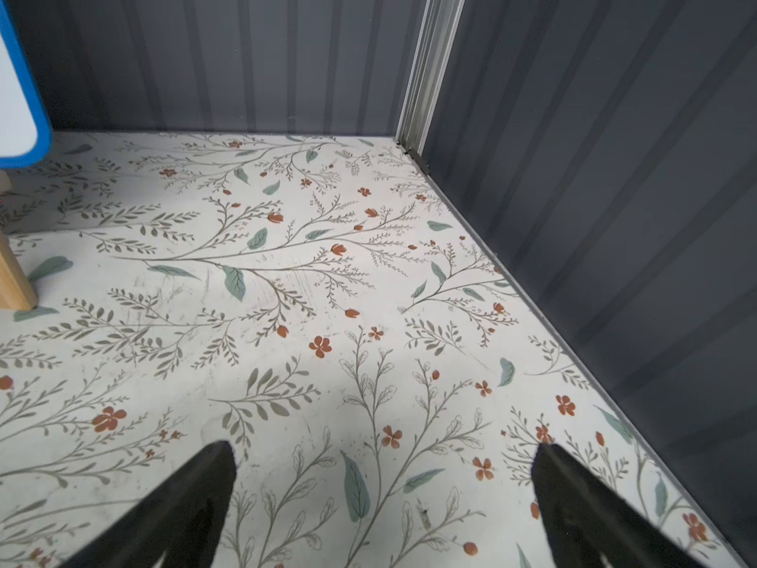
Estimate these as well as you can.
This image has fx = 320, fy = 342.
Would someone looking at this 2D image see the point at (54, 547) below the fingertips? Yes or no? Yes
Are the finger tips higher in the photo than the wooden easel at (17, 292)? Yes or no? No
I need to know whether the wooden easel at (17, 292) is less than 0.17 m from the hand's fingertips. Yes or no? No
